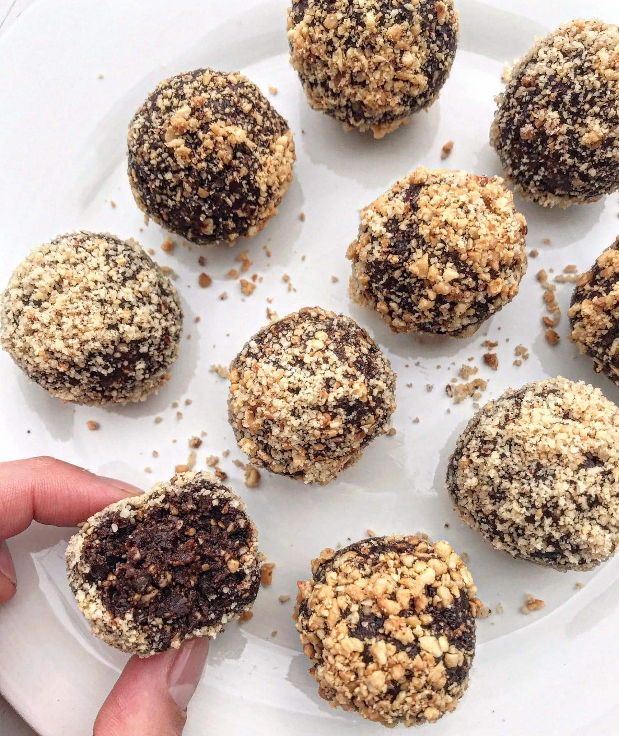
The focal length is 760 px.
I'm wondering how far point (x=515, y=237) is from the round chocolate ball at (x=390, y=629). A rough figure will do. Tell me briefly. Approximately 81 mm.
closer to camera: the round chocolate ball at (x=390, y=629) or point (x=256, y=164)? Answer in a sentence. That's the round chocolate ball at (x=390, y=629).
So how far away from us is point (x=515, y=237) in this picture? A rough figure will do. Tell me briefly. Roughly 155 mm.
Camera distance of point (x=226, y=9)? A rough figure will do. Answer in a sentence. I'd estimate 186 mm.
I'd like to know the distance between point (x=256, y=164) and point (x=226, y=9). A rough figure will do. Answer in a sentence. My estimate is 50 mm.
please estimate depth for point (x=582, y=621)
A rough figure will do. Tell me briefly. 178 mm from the camera.
